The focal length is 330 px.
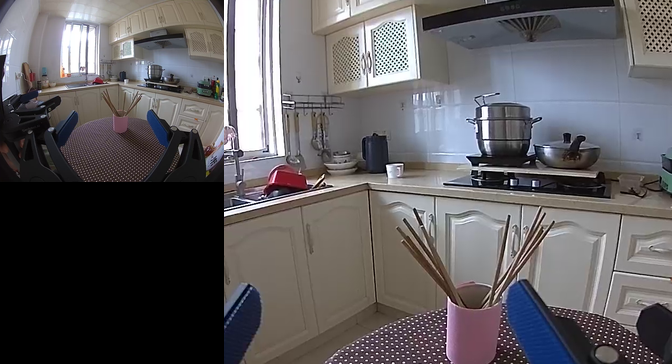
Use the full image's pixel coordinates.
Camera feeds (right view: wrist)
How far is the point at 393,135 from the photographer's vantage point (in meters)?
2.27

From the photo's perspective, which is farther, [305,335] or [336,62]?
[336,62]

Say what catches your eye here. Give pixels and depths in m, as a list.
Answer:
- pink cup [473, 331]: 0.434 m

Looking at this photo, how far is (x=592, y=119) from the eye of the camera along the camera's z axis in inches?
63.73

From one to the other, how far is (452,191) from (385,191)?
389mm

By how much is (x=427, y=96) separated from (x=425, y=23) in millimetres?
674

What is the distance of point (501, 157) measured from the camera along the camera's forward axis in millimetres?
1541

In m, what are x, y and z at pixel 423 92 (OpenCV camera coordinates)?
(-0.143, -0.579, 2.105)

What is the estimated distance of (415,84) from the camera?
191.6 centimetres

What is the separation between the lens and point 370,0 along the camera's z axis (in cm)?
166.9

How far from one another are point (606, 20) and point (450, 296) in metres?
1.34

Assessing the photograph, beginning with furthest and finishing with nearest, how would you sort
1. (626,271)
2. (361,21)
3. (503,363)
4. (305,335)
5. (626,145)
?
(361,21) → (626,145) → (305,335) → (626,271) → (503,363)

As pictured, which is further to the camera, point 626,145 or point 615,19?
point 626,145

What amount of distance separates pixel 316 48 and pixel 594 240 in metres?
1.99

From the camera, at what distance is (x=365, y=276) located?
169.4 cm

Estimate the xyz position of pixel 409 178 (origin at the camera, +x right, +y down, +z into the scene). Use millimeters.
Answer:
(-206, -20, 1778)

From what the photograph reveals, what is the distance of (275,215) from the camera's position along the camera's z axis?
3.901 ft

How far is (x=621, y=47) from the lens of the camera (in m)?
1.47
